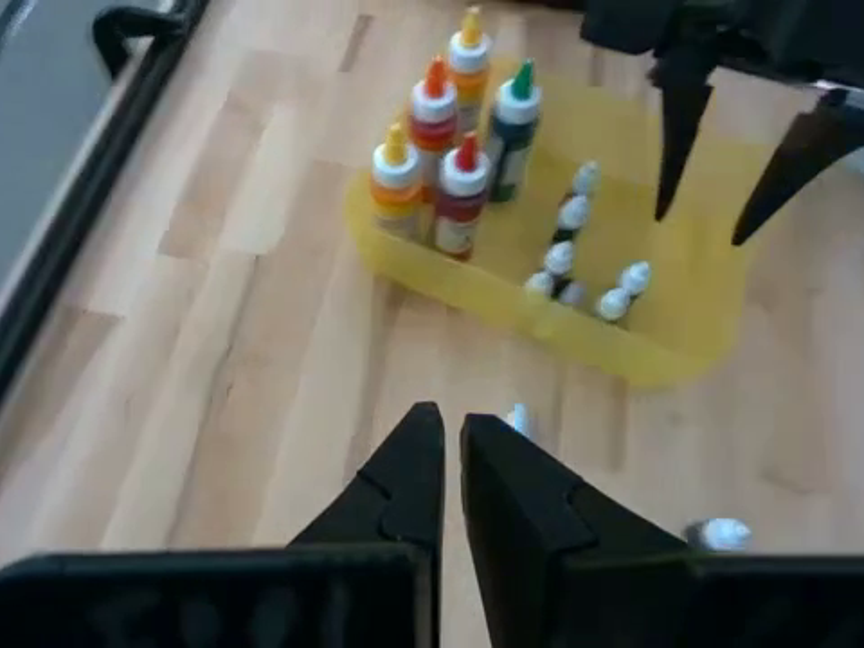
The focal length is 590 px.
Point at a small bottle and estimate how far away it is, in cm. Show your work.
Pixel: (513, 123)
Edges: (491, 127), (533, 134)
Apparent size = sqrt((533 - 491)^2 + (134 - 127)^2) = 43 px
Actual size ≈ 3.0 cm
Distance from the camera = focal length * actual size / apparent size = 590 * 3.0 / 43 = 41.2 cm
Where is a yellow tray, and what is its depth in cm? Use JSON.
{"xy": [645, 342], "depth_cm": 34.3}
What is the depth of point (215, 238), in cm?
43.8
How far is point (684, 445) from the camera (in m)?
0.382
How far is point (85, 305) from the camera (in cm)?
41.2
